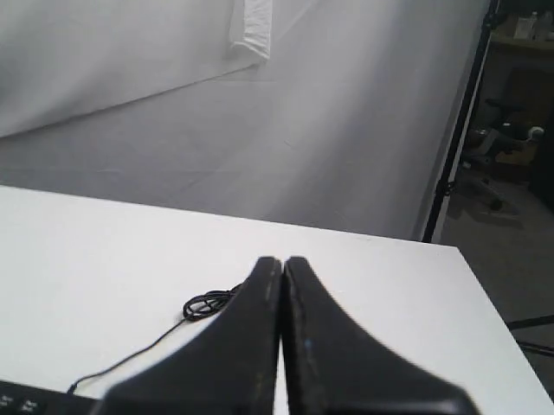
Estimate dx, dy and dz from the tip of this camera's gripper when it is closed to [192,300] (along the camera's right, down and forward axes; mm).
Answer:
(-90, 83, 332)

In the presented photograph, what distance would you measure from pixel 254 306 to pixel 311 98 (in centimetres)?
91.9

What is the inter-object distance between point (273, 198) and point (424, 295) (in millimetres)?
585

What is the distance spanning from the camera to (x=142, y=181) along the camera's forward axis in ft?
3.515

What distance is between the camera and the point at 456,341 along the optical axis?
1.496 feet

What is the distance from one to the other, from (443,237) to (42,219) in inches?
71.14

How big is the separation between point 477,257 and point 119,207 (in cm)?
168.1

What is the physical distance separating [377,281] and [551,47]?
2616mm

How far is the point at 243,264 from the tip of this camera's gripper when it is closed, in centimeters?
42.8

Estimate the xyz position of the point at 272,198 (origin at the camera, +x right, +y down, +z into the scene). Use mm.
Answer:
(-10, 20, 1069)

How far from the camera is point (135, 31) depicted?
922 millimetres

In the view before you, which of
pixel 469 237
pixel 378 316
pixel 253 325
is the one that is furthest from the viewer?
pixel 469 237

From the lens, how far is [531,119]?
2602 millimetres

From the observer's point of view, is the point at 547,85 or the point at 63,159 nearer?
the point at 63,159

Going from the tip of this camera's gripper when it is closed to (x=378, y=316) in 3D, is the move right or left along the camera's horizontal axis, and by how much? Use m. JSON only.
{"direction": "right", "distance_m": 0.112}

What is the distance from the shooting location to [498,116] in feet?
7.716

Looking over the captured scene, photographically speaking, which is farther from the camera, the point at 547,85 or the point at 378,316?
the point at 547,85

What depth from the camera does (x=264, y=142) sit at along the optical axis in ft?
3.333

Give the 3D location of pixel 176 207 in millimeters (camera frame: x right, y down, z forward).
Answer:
(-256, 42, 1091)

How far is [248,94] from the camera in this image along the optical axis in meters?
0.973

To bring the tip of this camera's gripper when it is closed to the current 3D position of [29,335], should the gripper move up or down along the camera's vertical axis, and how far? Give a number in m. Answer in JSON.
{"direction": "down", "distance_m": 0.099}

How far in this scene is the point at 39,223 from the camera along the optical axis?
57.4 centimetres

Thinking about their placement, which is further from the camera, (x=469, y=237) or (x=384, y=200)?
(x=469, y=237)

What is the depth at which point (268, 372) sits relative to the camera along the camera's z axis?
6.1 centimetres

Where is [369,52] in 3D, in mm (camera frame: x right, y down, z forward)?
(202, -301, 931)

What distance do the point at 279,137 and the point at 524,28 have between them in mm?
2217

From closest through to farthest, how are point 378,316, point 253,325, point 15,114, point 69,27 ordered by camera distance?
point 253,325
point 378,316
point 69,27
point 15,114
